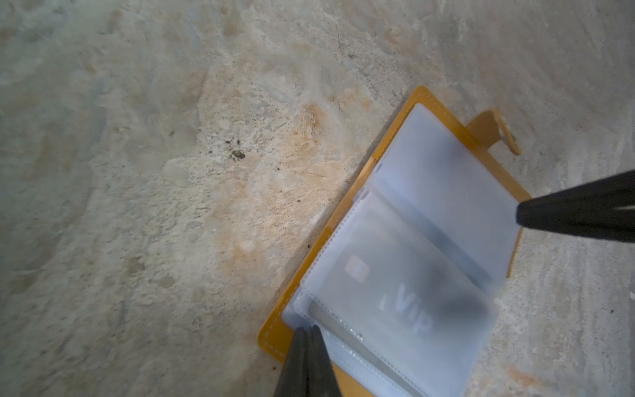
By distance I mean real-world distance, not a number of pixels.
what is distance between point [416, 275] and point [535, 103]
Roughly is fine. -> 17 cm
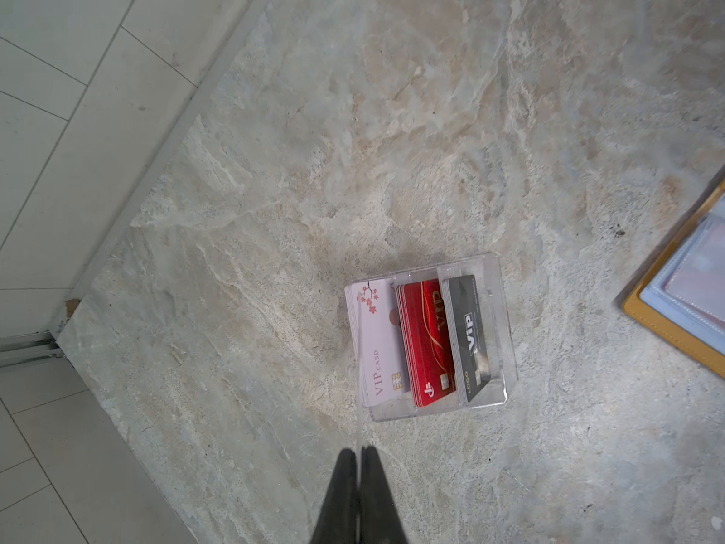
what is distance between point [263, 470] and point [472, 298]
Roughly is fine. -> 28 cm
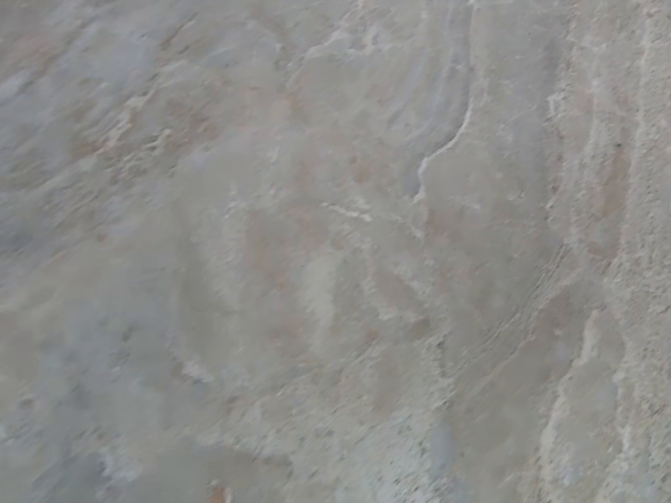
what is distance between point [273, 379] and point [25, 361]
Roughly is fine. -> 10 cm
